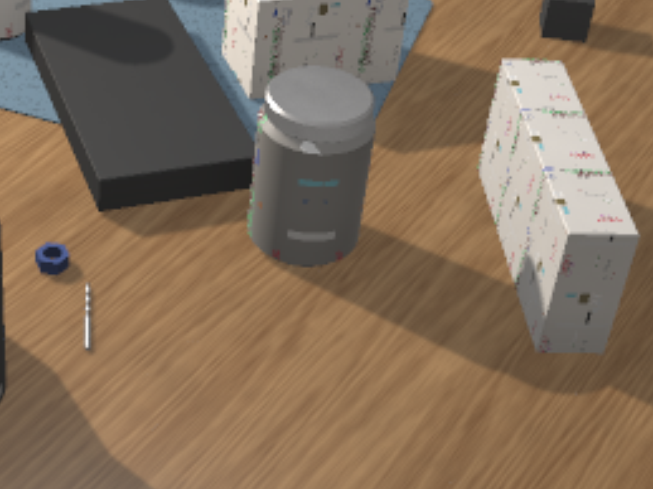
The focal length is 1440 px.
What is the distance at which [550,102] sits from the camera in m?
0.947

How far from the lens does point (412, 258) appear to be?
3.137 ft

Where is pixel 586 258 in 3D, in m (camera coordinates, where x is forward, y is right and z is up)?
(0.854, 0.148, -0.007)

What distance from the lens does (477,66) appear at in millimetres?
1152

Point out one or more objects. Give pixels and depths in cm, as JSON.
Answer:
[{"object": "box", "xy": [313, 13], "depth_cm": 105.0}]

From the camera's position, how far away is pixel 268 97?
88.2 centimetres

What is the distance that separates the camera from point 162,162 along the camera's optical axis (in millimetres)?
959

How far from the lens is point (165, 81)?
103.6 cm

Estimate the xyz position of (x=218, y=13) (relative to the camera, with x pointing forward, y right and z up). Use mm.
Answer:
(1173, -88, 190)

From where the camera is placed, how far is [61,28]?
1079 mm

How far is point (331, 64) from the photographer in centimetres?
108.6
